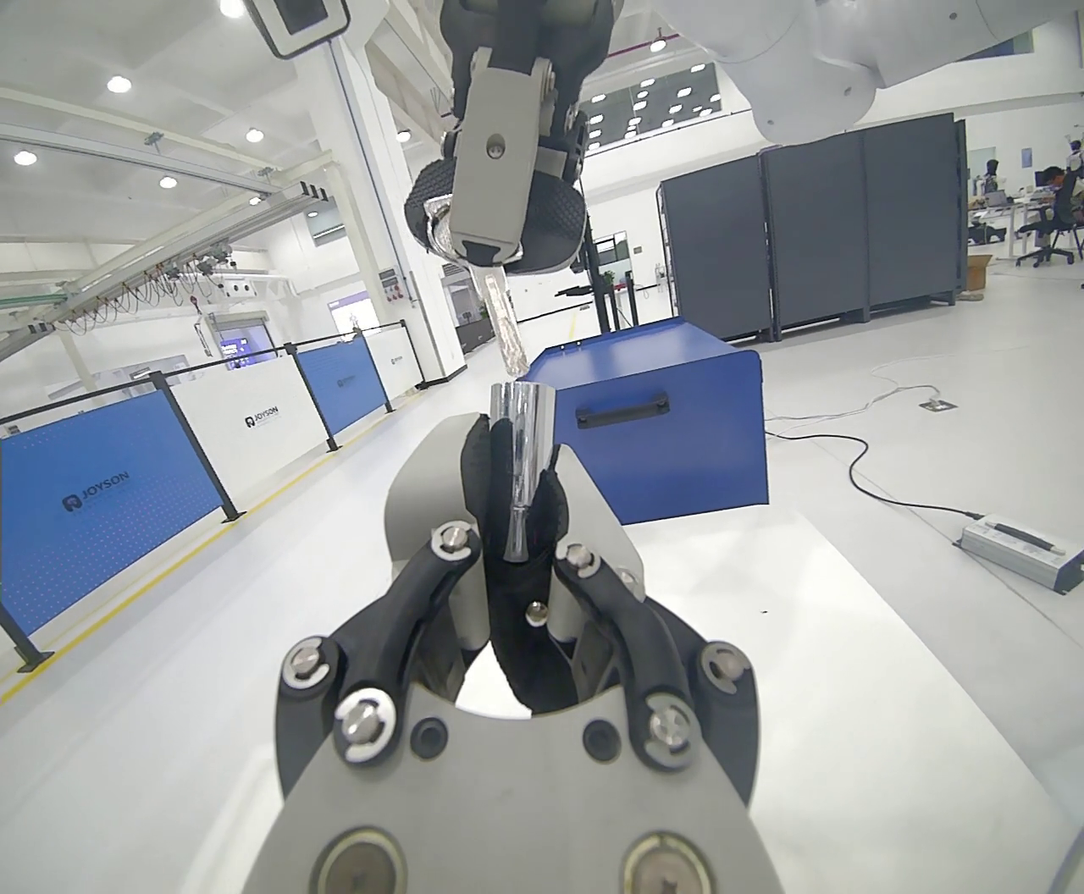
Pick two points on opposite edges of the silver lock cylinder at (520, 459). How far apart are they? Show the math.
True size ≈ 5.1 cm
Edge pixels: (517, 561), (523, 381)
Apparent size = √((523 − 517)² + (561 − 381)²) = 180 px
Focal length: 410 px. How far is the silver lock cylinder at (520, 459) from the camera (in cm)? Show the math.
Distance = focal length × true size / apparent size = 410 × 5.1 / 180 = 11.6 cm
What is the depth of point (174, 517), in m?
2.70
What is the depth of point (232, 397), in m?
3.34
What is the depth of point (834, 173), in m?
3.07
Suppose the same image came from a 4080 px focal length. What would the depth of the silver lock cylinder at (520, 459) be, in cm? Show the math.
Distance = focal length × true size / apparent size = 4080 × 5.1 / 180 = 115.6 cm
